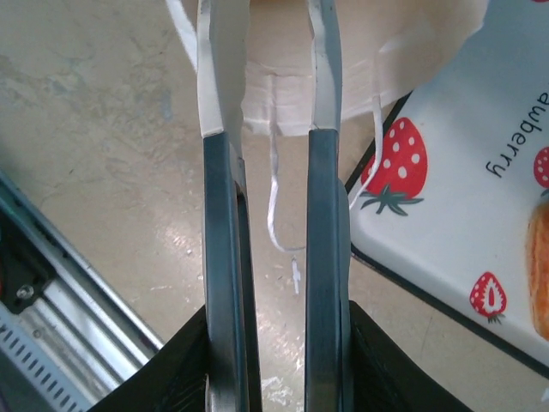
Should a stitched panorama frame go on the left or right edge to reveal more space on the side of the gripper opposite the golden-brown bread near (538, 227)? Left.
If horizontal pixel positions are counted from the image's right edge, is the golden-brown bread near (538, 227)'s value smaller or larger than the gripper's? Smaller.
